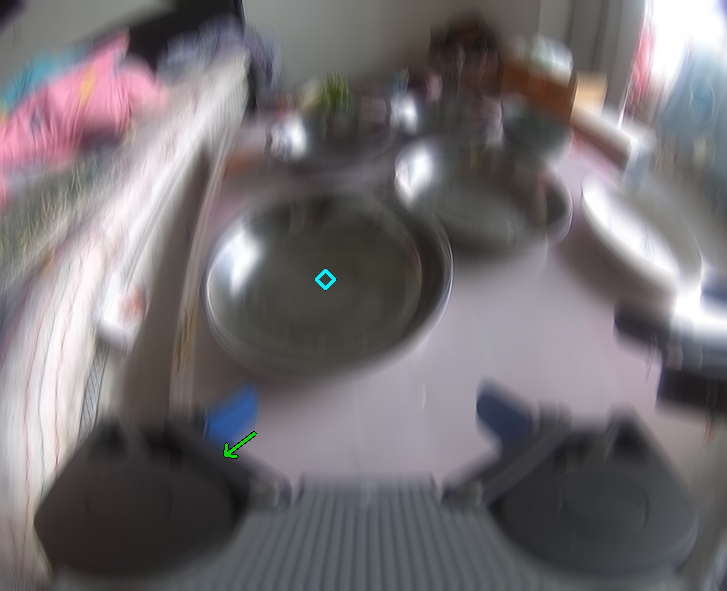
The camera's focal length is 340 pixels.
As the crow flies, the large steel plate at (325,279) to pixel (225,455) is 22.5 cm.
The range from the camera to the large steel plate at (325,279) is 28.6 cm.
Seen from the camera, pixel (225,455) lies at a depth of 7.0 cm.
